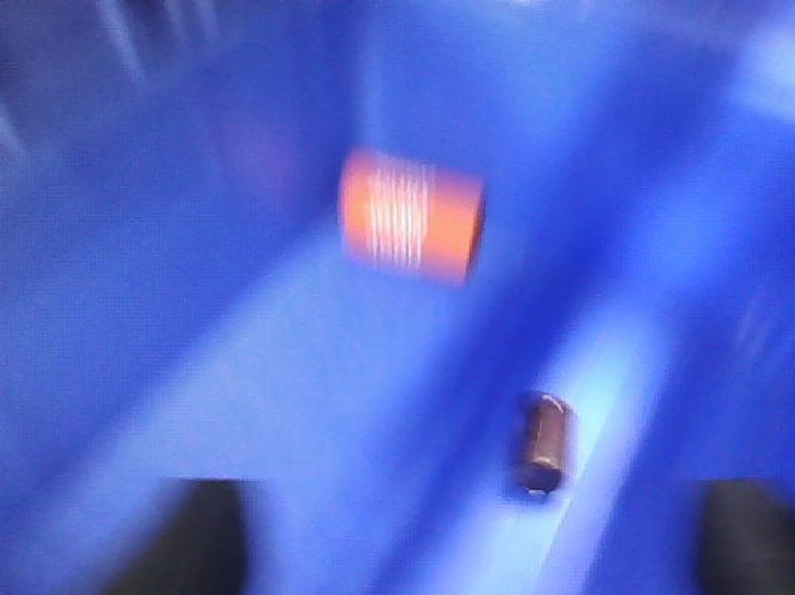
> If this photo were rotated a quarter turn clockwise, which part would the capacitor end up in, top or bottom?
bottom
> Sweeping upward from the bottom border of the picture, would the orange-red cylinder @ (x=412, y=215) be reached after the capacitor?
yes
> From the camera's view, the space between the orange-red cylinder @ (x=412, y=215) and the capacitor lies on which side of the capacitor, right or left?
left
